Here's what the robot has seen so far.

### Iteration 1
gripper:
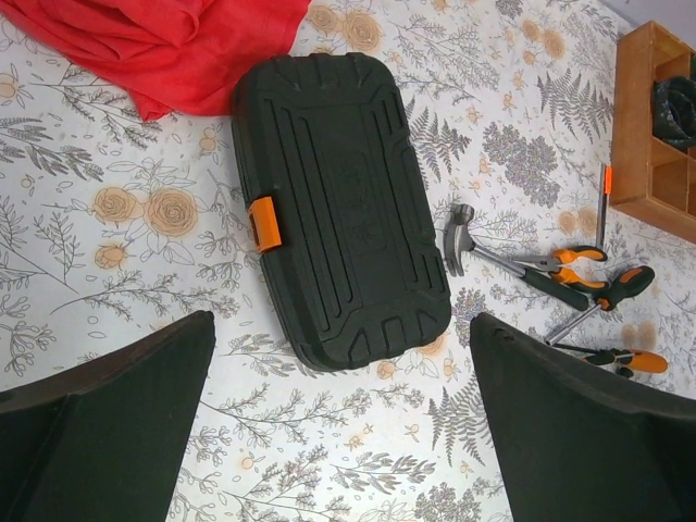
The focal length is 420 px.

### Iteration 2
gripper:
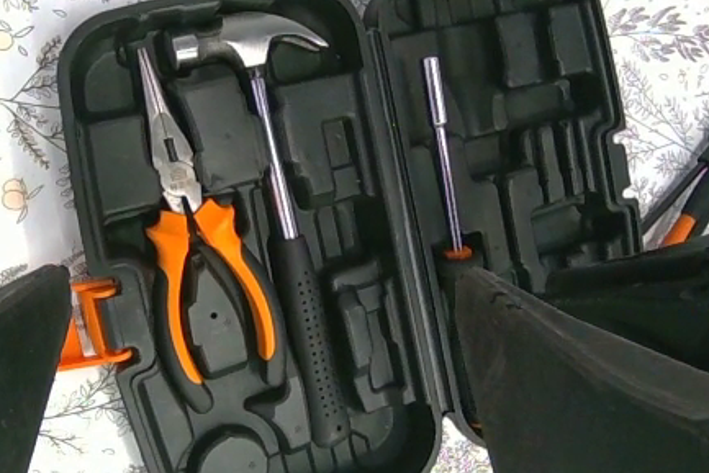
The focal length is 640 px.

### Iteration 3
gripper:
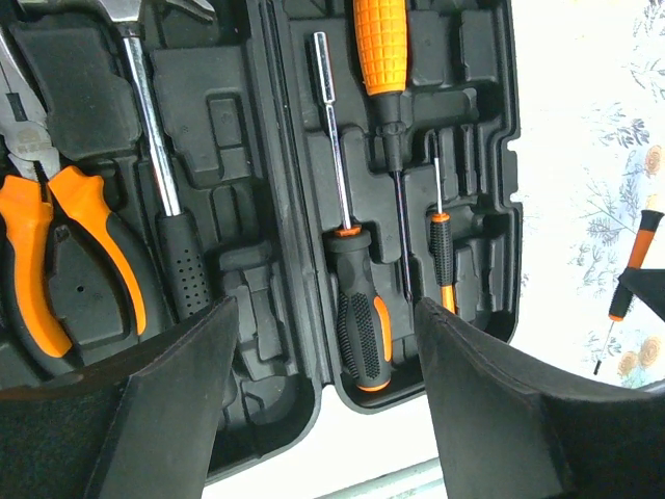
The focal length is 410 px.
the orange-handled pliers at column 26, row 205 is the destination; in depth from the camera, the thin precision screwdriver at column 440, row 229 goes closer
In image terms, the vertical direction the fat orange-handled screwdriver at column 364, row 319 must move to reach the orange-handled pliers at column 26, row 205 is up.
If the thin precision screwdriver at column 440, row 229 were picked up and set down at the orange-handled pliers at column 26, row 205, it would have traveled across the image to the left.
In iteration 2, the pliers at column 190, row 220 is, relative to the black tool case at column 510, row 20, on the left.
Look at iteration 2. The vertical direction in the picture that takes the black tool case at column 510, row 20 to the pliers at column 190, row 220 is down.
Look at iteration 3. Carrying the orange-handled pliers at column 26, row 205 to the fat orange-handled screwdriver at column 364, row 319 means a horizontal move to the right in the frame.
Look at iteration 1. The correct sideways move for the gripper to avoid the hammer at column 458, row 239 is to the left.
